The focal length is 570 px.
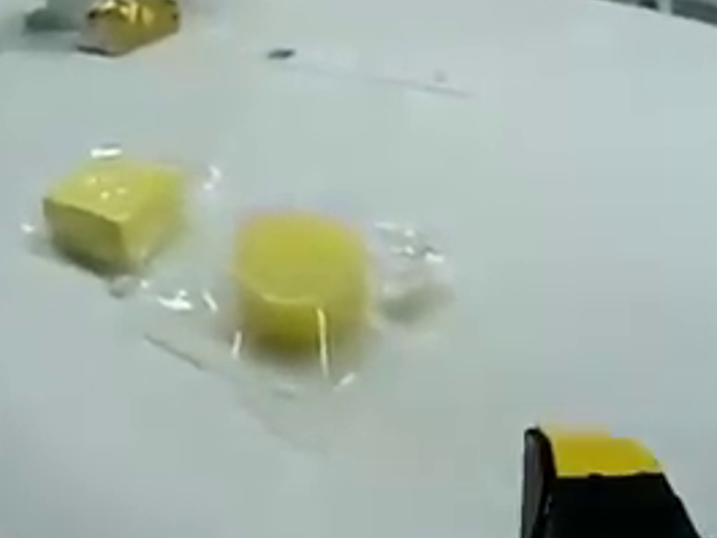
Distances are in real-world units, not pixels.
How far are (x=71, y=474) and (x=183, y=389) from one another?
2.99 inches

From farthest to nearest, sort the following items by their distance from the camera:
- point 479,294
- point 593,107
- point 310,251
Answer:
point 593,107 → point 479,294 → point 310,251

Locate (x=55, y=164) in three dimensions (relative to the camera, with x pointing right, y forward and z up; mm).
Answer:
(-283, 479, 97)

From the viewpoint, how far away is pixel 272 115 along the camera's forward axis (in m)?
0.551

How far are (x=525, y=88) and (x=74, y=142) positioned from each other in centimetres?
49.3

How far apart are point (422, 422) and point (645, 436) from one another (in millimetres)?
126

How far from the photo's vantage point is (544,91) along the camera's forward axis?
602 millimetres

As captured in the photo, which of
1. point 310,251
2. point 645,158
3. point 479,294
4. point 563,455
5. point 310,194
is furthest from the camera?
point 645,158

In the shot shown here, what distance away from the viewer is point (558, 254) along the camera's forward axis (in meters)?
0.389

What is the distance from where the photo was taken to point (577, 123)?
1.777ft

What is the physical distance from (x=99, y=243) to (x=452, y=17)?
2.225ft

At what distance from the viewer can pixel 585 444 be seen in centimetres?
10.1

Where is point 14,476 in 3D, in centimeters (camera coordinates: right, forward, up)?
(-16.3, 23.9, -11.2)

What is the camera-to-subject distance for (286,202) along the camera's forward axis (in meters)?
0.434

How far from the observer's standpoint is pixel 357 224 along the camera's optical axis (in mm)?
414

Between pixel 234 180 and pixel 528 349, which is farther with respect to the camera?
pixel 234 180

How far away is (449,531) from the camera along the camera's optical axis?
0.788 feet

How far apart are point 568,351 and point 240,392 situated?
18.9cm

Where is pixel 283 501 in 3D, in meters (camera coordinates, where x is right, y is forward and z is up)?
(-0.028, 0.249, -0.107)

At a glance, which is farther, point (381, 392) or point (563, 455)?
point (381, 392)

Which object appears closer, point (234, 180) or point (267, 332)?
point (267, 332)

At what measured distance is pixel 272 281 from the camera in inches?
12.43

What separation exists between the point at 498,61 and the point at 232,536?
62.1 cm
